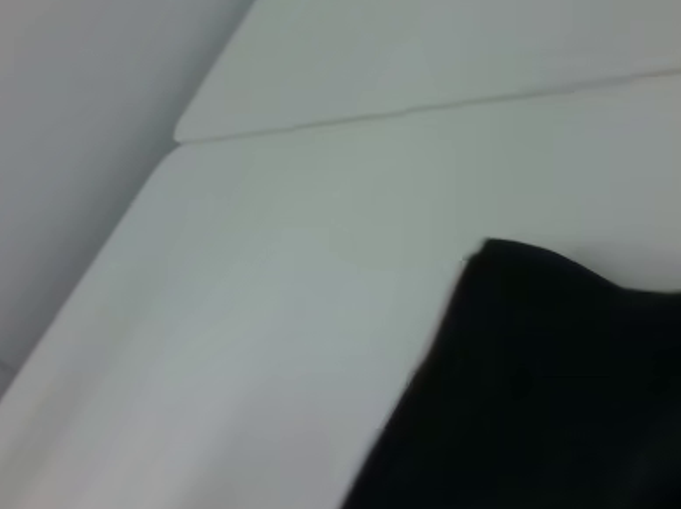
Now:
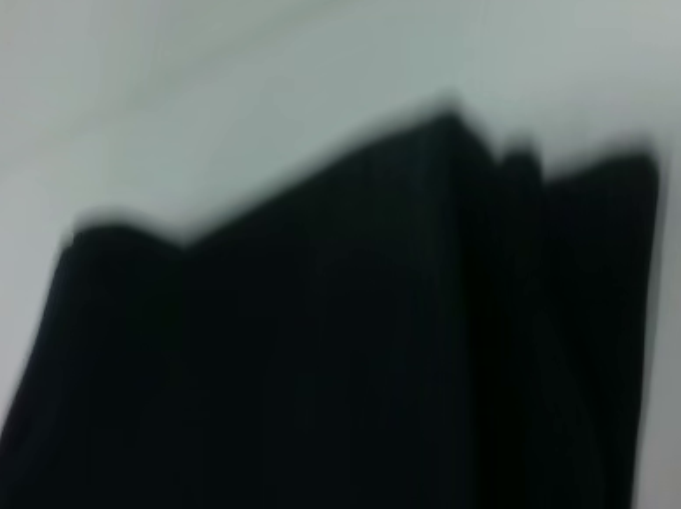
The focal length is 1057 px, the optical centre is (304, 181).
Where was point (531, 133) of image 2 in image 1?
out of view
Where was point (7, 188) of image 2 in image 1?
[359, 145]
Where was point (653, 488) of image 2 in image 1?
out of view
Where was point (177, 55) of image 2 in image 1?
[591, 52]
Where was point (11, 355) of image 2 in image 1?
[356, 332]
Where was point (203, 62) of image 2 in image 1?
[628, 69]
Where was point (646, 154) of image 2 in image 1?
out of view
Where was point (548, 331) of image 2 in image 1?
out of view
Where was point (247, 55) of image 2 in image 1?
out of view
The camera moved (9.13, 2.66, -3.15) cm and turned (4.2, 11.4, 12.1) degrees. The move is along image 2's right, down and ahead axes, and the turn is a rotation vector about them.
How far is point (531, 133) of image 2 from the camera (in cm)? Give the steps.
Same point in image 1: out of view, so can't triangulate
Estimated depth ≈ 34.7 cm
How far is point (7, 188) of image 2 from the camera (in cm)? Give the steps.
Same point in image 1: (359, 145)
Lens distortion: small
Corrected for the turn = (359, 145) rotated by (-4.2, -11.4, -12.1) degrees = (148, 234)
Disparity in x = 148 − 7 = 141 px
Pixels from centre = 148 − 304 = -156 px
Depth = (focal length × move right − pixels from centre × move ahead) ÷ disparity = (1057 × 9.13 − (-156) × (-3.15)) ÷ 141 = (9650.41 − 491.4) ÷ 141 = 9159.01 ÷ 141 = 65.0 cm
